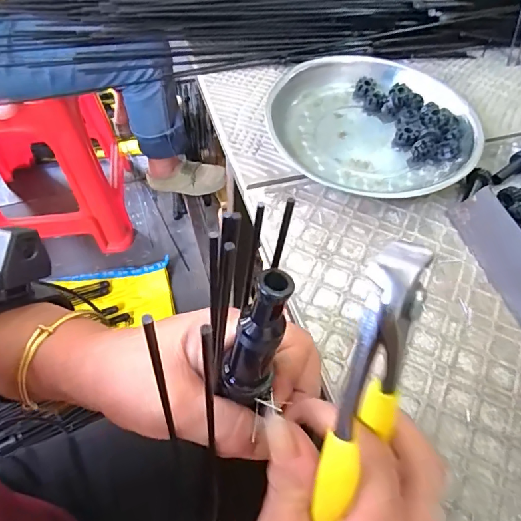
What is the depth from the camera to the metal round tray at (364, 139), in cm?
39.8
